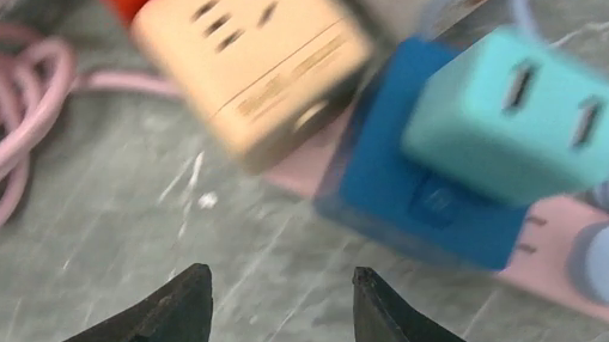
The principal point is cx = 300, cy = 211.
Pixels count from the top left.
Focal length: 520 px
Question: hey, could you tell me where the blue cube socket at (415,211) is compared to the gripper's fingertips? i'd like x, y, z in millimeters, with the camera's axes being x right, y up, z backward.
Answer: (41, 19, -9)

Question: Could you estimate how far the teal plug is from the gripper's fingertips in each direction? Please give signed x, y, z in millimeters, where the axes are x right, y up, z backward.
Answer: (54, 38, 33)

